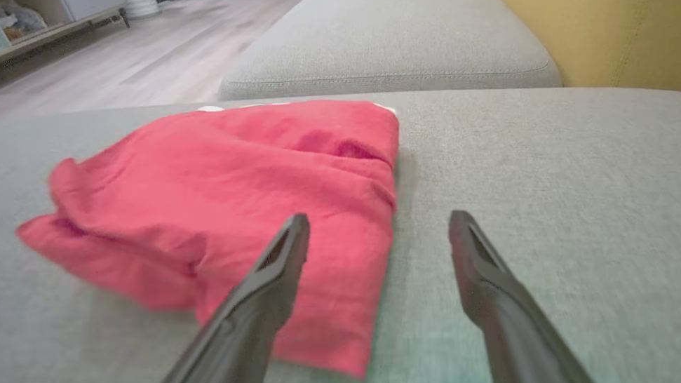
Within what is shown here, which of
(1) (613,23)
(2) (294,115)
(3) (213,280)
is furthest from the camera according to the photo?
(1) (613,23)

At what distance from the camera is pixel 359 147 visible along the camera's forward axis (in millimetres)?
196

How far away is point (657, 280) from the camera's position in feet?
0.48

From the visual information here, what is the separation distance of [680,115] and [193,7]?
3599 millimetres

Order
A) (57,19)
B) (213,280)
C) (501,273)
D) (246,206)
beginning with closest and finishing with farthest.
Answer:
(501,273), (213,280), (246,206), (57,19)

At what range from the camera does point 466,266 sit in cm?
8.5

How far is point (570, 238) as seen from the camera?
17.2cm

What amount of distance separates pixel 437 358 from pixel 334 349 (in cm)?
4.3

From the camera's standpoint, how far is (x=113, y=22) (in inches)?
114.92

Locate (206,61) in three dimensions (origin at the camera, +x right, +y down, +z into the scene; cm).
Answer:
(-67.5, -66.0, 182.2)

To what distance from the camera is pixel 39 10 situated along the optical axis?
2.24 metres

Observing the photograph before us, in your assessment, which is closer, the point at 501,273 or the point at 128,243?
the point at 501,273

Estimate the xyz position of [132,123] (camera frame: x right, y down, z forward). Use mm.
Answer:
(-204, -66, 358)

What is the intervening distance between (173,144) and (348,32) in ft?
1.59

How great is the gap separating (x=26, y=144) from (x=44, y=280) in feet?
0.76

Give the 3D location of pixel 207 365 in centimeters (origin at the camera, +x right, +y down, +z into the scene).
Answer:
(-2.4, 3.2, 6.5)

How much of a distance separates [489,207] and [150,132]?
205 mm

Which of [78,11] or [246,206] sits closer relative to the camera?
[246,206]

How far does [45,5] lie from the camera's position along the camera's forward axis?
222.0 centimetres

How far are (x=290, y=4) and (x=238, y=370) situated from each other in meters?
3.08

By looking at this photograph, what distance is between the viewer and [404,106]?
0.32 m

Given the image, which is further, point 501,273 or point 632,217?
point 632,217

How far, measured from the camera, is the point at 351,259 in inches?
5.70
